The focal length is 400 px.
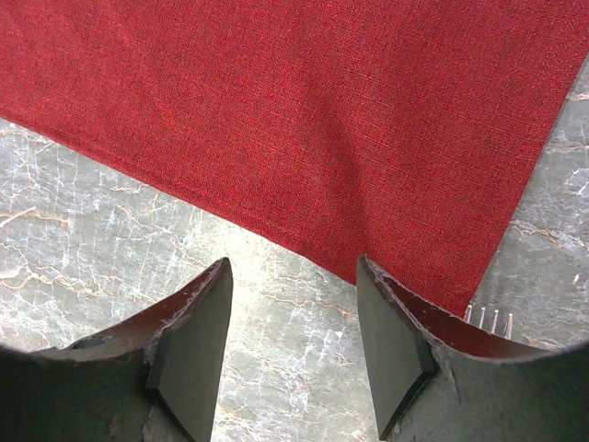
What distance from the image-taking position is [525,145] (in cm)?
17.0

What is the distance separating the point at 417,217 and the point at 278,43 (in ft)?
0.363

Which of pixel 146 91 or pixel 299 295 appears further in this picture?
pixel 146 91

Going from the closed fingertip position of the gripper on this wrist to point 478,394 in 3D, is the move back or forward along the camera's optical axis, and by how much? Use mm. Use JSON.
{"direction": "back", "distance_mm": 99}

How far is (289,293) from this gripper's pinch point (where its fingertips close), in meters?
0.057

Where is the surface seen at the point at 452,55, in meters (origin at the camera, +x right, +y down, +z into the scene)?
(0.071, -0.075, 0.179)

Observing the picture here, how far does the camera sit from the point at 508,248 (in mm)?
173

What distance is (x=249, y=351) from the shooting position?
210mm

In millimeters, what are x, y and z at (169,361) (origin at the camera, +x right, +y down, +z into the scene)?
(-24, 27, 76)

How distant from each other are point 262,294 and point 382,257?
0.065m

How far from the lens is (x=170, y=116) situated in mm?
218

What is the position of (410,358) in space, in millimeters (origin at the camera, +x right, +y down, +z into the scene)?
(23, 27, 77)

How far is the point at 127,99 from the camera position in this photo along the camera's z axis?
0.740 ft

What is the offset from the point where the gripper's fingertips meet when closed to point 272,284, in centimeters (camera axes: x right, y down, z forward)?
(-1.1, 1.5, 5.6)

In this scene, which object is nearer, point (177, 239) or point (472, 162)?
point (472, 162)

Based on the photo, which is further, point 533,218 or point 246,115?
point 246,115

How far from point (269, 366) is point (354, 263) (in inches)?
2.81

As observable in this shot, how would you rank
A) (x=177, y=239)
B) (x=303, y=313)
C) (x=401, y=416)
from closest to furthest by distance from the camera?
(x=401, y=416), (x=303, y=313), (x=177, y=239)

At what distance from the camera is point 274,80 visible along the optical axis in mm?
201

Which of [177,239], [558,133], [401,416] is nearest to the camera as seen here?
[401,416]

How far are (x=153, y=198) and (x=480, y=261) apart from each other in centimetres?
17.3

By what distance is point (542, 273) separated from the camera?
0.557 ft

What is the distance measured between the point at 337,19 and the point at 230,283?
13.7 centimetres

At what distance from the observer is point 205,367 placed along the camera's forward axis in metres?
0.105

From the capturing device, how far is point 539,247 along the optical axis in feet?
0.558

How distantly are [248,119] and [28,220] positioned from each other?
0.533ft

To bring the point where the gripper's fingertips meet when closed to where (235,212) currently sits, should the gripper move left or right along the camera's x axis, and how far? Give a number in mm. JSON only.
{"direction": "left", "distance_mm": 31}
